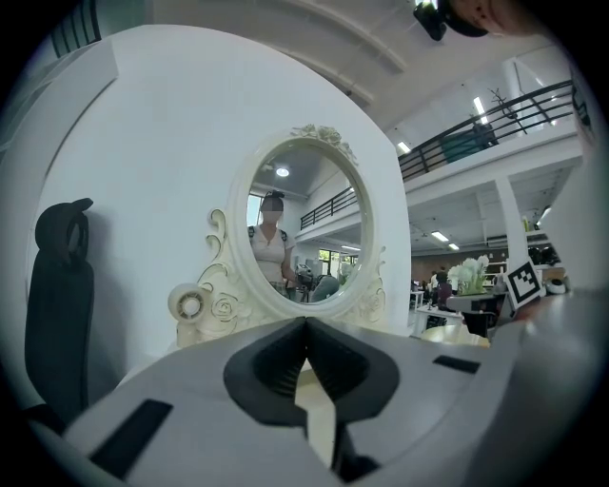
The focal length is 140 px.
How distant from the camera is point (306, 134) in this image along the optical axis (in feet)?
1.47

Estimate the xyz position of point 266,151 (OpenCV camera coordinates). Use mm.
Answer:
(-112, -282, 381)

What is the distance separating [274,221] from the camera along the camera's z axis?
1.379ft

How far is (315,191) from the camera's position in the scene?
1.661 feet

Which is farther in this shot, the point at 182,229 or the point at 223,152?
the point at 223,152

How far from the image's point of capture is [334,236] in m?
0.52

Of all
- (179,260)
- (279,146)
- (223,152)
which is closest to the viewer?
(179,260)

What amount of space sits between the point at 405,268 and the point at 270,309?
76.5 centimetres

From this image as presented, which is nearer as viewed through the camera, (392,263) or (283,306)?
(283,306)

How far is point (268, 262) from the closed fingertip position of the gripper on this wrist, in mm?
301

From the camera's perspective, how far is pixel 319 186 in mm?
514

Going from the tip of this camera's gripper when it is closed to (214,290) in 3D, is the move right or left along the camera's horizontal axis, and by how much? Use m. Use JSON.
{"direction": "left", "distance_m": 0.217}

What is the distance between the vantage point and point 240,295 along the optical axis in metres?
0.32

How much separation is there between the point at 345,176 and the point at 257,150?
1.249ft

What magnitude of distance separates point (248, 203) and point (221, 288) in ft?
0.77

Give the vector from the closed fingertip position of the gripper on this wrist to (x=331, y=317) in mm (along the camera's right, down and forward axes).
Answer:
(76, 169, 301)

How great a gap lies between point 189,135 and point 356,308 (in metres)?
0.79

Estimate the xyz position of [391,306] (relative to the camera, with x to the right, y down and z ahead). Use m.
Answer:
(0.425, 0.300, 0.606)

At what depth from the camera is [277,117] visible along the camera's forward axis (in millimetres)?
426

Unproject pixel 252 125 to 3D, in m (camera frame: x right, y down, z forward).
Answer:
(-0.174, -0.407, 0.387)

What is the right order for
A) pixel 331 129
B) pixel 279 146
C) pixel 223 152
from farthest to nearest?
pixel 331 129 → pixel 279 146 → pixel 223 152

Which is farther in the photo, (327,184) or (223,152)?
(327,184)

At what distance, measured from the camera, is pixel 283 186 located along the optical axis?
0.45 meters

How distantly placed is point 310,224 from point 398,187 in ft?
2.37

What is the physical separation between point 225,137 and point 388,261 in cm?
79.7

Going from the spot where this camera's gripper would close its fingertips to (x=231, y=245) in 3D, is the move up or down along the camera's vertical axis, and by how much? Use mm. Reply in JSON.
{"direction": "up", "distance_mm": 52}

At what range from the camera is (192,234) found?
29.9 cm
